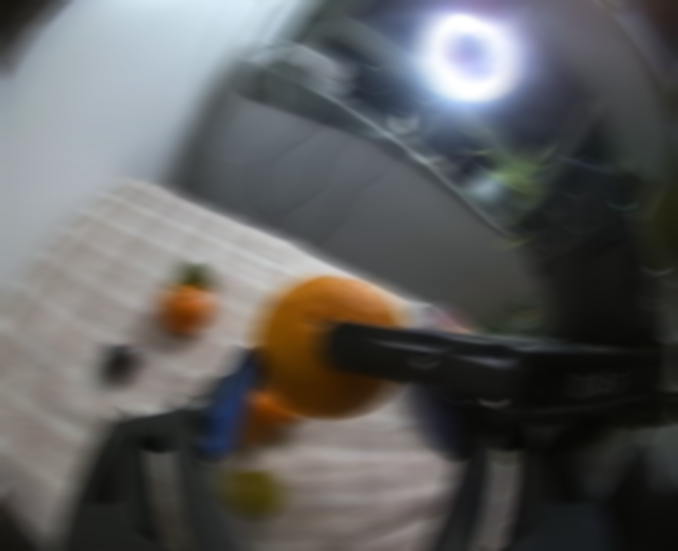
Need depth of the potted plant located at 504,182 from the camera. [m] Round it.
0.60
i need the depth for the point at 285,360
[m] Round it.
0.10
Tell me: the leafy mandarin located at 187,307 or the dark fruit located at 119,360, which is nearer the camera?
dark fruit
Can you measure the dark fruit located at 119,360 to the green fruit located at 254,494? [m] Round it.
0.11
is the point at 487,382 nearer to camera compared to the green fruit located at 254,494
Yep
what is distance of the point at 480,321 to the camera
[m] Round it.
0.92
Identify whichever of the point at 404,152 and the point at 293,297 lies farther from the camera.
point at 404,152
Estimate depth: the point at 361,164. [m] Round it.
0.52
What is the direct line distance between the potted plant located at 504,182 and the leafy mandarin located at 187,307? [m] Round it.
0.80
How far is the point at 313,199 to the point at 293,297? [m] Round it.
0.49
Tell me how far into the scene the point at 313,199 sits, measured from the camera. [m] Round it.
0.56
